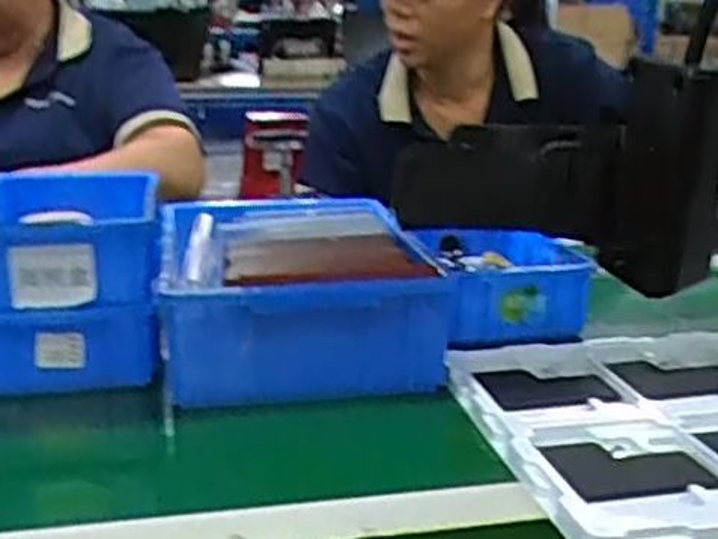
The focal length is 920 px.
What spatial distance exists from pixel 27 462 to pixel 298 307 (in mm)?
231

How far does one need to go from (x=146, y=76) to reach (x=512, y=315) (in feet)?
2.102

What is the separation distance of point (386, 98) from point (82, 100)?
0.382 m

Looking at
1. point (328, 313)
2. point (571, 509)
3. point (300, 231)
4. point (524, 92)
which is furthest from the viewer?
point (524, 92)

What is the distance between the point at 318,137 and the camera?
4.036 ft

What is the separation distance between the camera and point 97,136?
1.155 metres

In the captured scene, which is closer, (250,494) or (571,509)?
(571,509)

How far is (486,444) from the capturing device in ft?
1.868

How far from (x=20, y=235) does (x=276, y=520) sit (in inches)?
10.55

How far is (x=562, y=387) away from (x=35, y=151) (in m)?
0.766

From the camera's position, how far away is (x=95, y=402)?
64.3cm

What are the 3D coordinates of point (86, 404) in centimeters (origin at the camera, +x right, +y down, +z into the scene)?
(-18.8, 9.3, 63.9)

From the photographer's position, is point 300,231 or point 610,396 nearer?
point 610,396

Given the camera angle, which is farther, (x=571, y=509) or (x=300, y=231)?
(x=300, y=231)

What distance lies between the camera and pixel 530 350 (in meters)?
0.689

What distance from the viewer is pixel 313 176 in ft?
4.219

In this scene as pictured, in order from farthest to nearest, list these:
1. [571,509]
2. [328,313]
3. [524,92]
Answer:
[524,92], [328,313], [571,509]

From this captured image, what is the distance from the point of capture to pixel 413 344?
0.642 metres

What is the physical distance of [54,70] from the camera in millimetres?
1145

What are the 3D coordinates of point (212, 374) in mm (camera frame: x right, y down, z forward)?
(-102, 73, 643)

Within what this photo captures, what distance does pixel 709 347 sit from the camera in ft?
2.313

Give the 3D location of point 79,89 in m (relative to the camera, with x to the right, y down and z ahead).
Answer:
(-0.345, -0.222, 1.143)

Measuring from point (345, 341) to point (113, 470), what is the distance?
0.613ft
